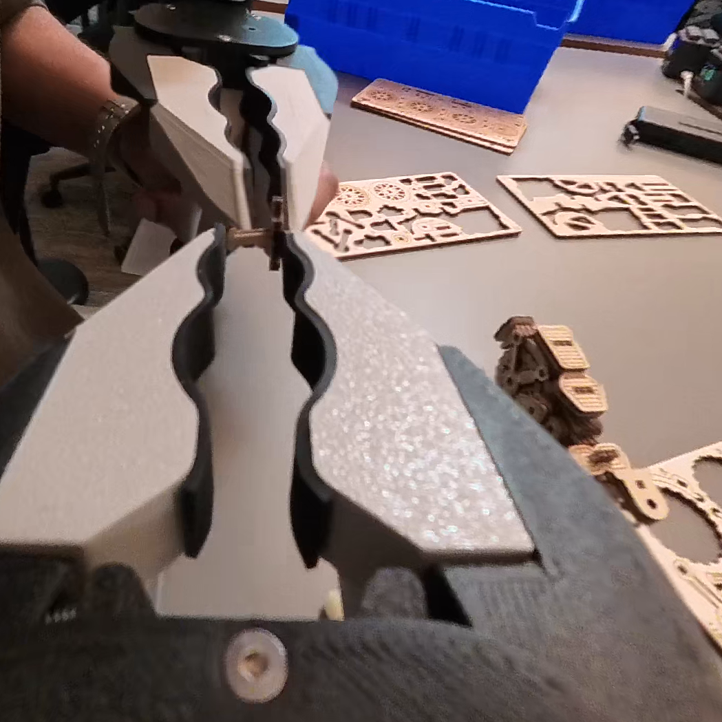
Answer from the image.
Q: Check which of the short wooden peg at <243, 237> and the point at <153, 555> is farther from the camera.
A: short wooden peg at <243, 237>
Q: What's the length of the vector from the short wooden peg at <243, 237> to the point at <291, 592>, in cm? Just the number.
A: 13.2
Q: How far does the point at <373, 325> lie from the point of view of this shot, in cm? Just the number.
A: 10.1
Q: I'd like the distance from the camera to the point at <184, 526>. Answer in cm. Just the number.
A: 7.3
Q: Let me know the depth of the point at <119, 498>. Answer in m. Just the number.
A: 0.067
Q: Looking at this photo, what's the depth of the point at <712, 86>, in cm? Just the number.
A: 74.6
